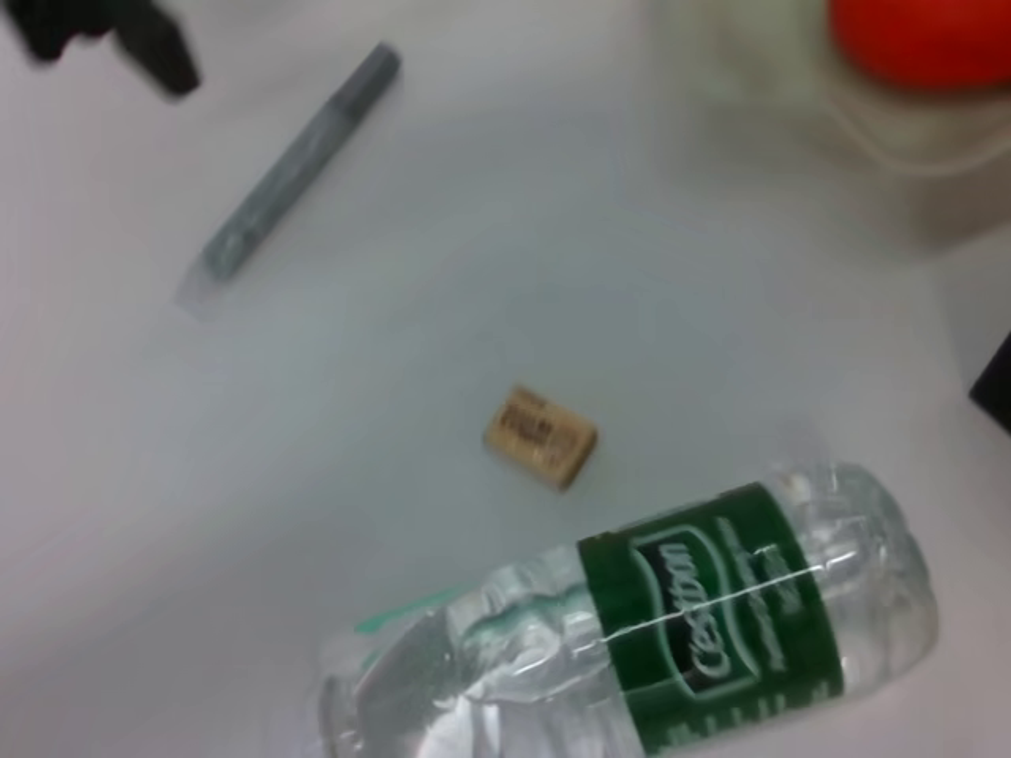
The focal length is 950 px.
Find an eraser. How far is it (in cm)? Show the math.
Position in the image: (531, 430)
Endpoints: (500, 410), (583, 461)
Apparent size = √((583 − 500)² + (461 − 410)²) = 97 px
Real size ≈ 3.3 cm
Depth = focal length × real size ÷ apparent size = 950 × 3.3 ÷ 97 = 32.3 cm
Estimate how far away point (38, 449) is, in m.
0.354
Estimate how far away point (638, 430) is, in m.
0.321
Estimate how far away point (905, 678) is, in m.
0.280
